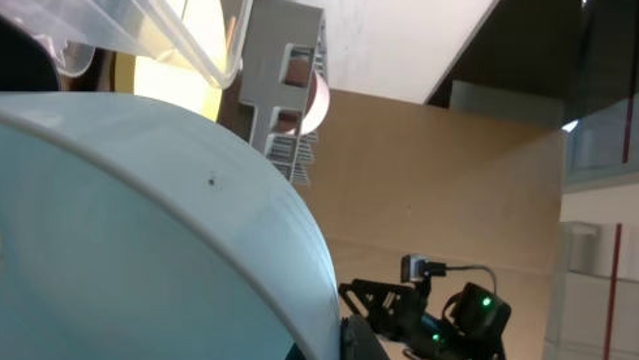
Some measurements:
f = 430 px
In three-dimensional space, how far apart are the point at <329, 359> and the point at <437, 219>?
I get 110.3 centimetres.
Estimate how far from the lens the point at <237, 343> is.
Roughly 13.9 centimetres from the viewpoint.
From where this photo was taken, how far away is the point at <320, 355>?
The camera is 6.6 centimetres from the point at <320, 355>.
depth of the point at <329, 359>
6.9 centimetres.
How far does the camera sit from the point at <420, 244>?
Estimated at 111.8 centimetres.
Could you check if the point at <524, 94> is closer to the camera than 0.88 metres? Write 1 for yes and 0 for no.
0
